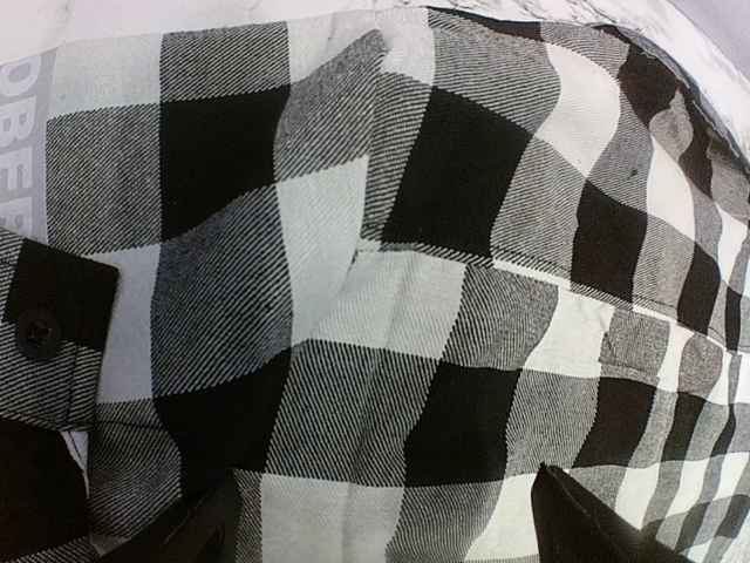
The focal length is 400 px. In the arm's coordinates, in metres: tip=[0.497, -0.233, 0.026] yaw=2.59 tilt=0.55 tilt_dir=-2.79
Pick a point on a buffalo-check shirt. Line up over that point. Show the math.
Buffalo-check shirt: at (373, 264)
Going straight down, the gripper lands at: (368, 472)
Offset right in the picture ≈ 0.001 m
Offset up in the picture ≈ 0.059 m
Picture right, in the arm's axes = (cos(yaw), sin(yaw)) = (cos(2.59), sin(2.59)) = (-0.852, 0.524)
Picture up, in the arm's axes = (-sin(yaw), cos(yaw)) = (-0.524, -0.852)
Move = offset right · picture right + offset up · picture up = 0.001 · (-0.852, 0.524) + 0.059 · (-0.524, -0.852) = (-0.032, -0.050) m
Goal = tip + move = (0.497, -0.233) + (-0.032, -0.050) = (0.465, -0.283) m
Distance to move = √((-0.032)² + (-0.050)²) = 0.059 m
Lined up before the move (within 0.02 m)? 0.059 ≥ 0.02, so no
